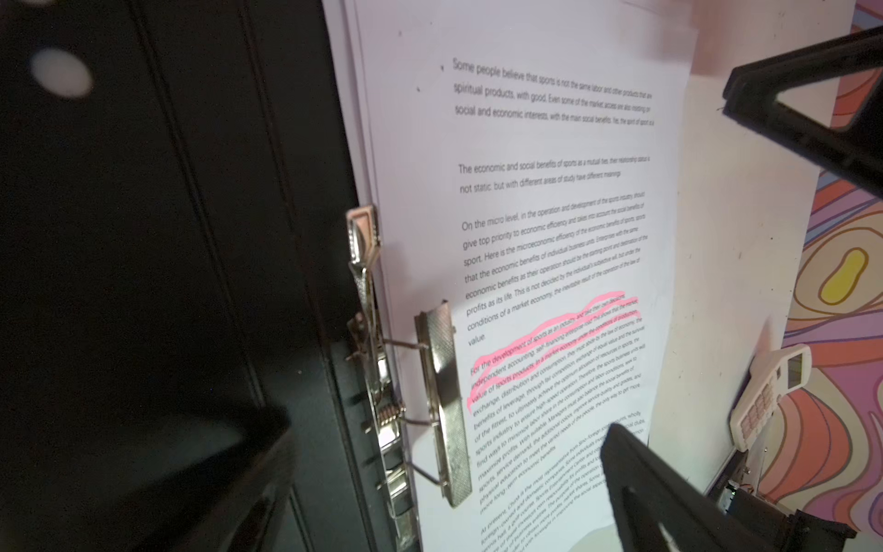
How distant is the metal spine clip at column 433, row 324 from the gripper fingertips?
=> That's about 36mm.
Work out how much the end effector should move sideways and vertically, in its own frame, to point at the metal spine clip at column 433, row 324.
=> Shift 2mm to the left and 34mm up.
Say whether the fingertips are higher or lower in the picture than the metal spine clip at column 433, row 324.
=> The fingertips are lower in the picture.
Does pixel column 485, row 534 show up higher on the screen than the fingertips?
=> No.
